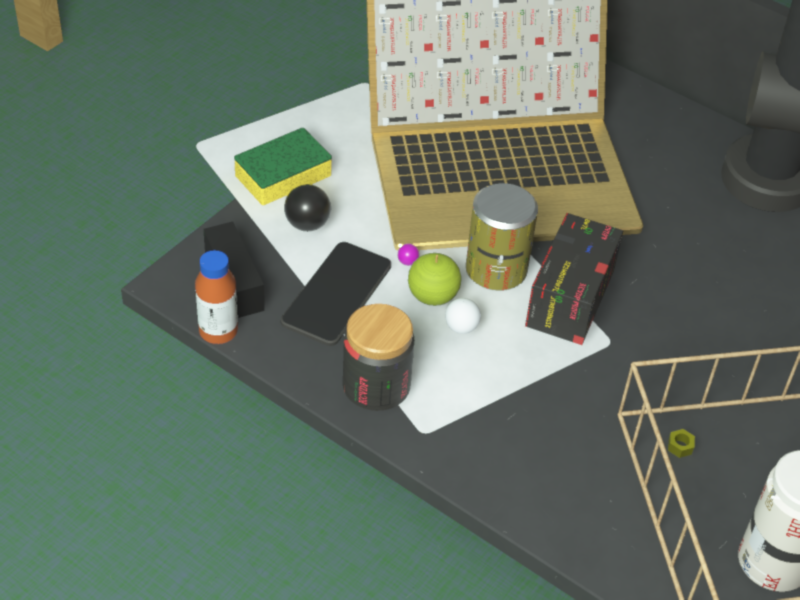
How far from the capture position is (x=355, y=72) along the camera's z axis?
3.021 m

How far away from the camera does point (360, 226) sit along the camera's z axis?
1.727 metres

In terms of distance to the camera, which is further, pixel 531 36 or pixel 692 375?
pixel 531 36

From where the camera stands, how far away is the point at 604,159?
1814mm

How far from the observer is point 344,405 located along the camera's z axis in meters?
1.542

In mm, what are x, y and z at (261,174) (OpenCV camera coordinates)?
(-168, -153, 1730)

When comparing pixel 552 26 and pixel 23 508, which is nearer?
pixel 552 26

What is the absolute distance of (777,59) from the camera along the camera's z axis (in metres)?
1.678

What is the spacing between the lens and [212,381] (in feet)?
7.995

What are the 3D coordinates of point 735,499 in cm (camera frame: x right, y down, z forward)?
(35.0, 20.8, 148.4)

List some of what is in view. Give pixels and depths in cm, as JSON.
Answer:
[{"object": "block", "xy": [238, 267], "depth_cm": 161.1}, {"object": "sponge", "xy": [282, 165], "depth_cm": 174.3}]

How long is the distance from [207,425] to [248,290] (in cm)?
82.6

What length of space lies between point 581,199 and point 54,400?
1.064m

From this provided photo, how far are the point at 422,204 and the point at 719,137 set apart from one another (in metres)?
0.426

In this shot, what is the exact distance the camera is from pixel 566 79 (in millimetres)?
1841

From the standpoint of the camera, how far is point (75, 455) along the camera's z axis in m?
2.319

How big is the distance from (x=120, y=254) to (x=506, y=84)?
1.049 metres

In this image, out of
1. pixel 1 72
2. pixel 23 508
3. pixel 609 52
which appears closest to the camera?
pixel 609 52
